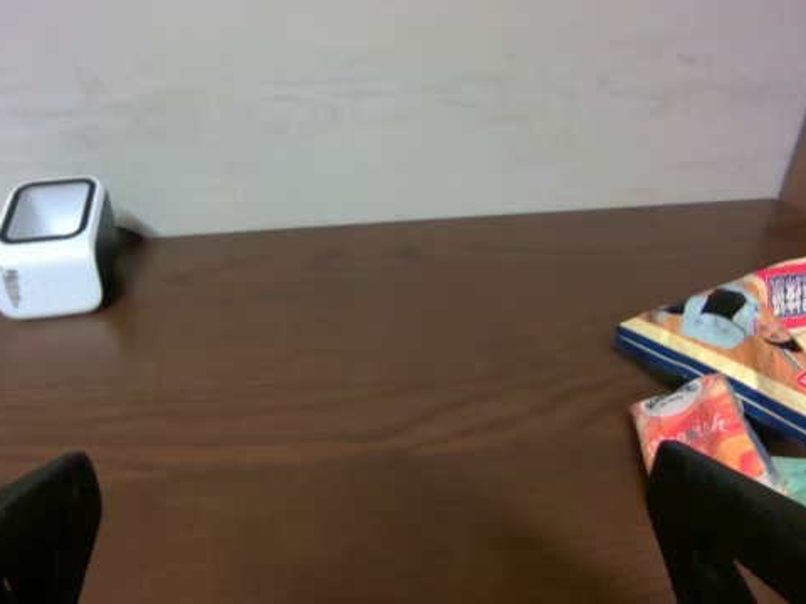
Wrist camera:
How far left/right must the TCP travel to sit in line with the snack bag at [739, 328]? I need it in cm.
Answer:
22.9 centimeters right.
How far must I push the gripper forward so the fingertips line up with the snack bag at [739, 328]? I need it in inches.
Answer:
8.8 inches.
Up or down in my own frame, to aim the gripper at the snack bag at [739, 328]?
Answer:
Down.
